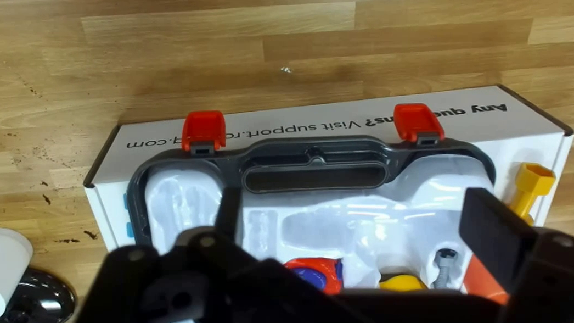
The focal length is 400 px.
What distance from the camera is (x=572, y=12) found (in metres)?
0.423

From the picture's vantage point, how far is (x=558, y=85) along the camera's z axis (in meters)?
0.467

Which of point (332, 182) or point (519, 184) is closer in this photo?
point (332, 182)

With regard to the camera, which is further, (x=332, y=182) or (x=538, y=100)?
(x=538, y=100)

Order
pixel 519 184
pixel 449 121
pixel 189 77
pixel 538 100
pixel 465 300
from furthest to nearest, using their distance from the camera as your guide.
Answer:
pixel 538 100 → pixel 189 77 → pixel 449 121 → pixel 519 184 → pixel 465 300

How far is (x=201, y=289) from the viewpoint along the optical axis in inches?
4.51

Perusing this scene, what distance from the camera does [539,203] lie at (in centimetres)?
39.8

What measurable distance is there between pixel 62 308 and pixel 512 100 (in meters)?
0.625

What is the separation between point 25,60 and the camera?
1.291 ft

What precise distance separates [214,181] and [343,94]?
20.5cm

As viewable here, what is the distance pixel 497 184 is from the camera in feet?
1.246

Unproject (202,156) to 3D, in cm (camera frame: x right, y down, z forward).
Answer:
(-6.2, -0.3, 29.4)

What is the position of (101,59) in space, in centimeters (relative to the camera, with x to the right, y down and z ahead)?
(-18.7, -10.3, 40.0)

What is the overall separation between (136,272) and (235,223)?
0.118 feet

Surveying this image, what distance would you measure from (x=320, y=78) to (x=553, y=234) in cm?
33.4

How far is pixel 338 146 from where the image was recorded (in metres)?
0.300

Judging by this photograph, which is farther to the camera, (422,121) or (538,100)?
(538,100)

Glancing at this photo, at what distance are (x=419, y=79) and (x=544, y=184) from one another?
162 millimetres

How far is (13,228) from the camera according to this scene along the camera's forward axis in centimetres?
50.2

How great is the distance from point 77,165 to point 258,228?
0.869ft

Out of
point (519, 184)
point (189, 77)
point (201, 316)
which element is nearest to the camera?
point (201, 316)

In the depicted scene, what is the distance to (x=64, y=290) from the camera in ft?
1.814

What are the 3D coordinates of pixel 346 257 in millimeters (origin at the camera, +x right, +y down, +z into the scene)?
(54, 87, 366)
